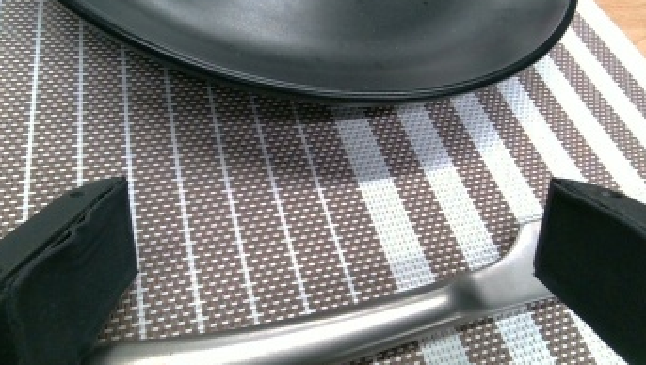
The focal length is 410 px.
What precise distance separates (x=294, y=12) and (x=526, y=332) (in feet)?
0.403

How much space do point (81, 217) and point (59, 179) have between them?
1.92 inches

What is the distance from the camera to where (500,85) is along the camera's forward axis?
0.158m

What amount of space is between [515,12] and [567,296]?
112 millimetres

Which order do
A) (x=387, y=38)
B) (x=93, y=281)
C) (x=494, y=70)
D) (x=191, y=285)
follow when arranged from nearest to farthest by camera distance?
(x=93, y=281), (x=191, y=285), (x=494, y=70), (x=387, y=38)

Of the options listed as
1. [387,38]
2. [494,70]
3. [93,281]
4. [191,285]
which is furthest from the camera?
[387,38]

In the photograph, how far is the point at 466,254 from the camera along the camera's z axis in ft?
0.389

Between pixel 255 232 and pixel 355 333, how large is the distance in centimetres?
3.6

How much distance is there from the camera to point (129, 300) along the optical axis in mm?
94

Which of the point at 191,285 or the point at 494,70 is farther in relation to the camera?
the point at 494,70

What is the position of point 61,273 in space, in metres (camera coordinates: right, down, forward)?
(-0.039, 0.014, 0.059)

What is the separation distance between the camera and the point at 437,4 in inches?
6.27

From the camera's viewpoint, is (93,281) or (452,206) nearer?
(93,281)

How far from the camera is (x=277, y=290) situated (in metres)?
0.102

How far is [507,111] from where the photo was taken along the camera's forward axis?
151mm

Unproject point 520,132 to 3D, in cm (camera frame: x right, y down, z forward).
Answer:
(6.9, -1.8, 14.7)

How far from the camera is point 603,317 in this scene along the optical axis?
76mm

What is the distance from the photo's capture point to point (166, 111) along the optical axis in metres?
0.121

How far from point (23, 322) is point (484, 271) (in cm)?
10.1

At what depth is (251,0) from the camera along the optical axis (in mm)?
143

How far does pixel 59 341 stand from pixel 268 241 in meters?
0.055

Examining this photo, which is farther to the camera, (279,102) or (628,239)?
(279,102)

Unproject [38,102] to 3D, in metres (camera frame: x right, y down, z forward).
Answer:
(-0.084, -0.023, 0.113)
